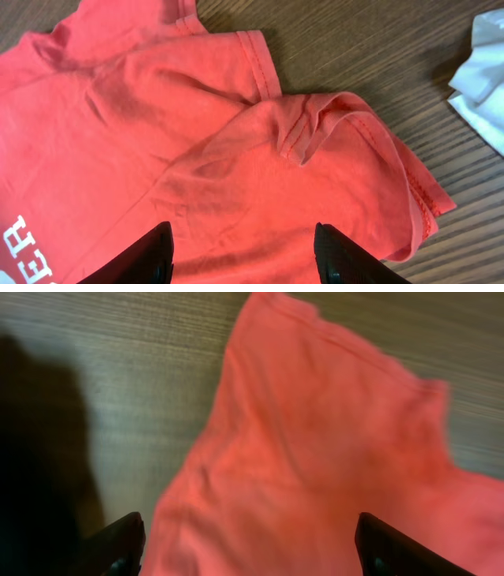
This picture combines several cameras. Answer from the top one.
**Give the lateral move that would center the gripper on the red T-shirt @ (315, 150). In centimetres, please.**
4.0 centimetres to the right.

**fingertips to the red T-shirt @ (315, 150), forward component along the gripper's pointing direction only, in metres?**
0.069 metres.

